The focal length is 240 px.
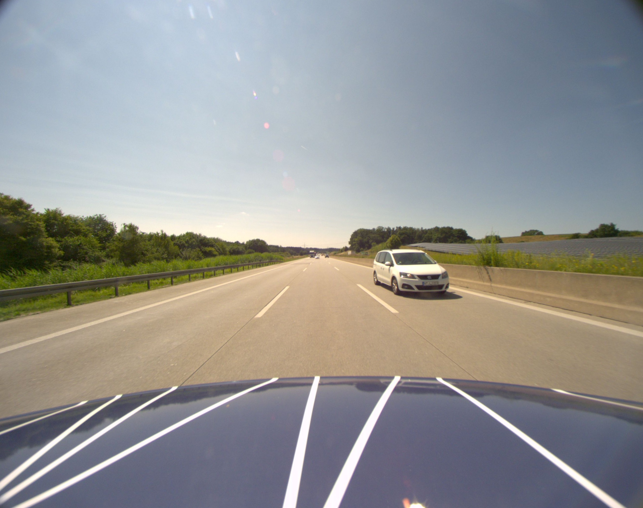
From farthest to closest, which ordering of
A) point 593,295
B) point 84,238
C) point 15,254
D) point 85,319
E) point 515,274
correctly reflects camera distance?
point 84,238 > point 15,254 > point 515,274 > point 85,319 > point 593,295

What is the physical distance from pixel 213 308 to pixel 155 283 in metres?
9.66

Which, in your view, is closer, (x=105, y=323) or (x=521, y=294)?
(x=105, y=323)

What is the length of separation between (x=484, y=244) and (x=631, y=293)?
17.8ft

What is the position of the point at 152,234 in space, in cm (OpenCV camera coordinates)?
(-3919, -456, 5402)

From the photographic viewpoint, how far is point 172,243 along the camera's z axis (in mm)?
45845

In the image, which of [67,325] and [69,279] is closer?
[67,325]

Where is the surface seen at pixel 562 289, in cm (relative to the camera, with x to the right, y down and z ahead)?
(617, 92, 619)

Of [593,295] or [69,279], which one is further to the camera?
[69,279]

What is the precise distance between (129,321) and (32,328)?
84.4 inches

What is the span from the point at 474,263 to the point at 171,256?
50195 millimetres

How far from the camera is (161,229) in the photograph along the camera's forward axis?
44.7 m

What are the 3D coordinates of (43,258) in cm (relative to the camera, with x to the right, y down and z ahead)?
(-2951, 55, 2455)

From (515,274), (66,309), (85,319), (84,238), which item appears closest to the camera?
(85,319)

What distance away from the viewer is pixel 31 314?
7.77 meters

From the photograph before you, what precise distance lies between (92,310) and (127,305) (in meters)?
0.96

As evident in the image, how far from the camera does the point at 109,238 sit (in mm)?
39270

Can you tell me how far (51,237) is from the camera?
98.6 ft

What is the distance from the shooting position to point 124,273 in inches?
598

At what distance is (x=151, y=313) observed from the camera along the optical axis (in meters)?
7.30

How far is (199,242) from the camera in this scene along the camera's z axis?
76884mm

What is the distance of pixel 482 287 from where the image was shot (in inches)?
357

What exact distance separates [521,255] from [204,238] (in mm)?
84263
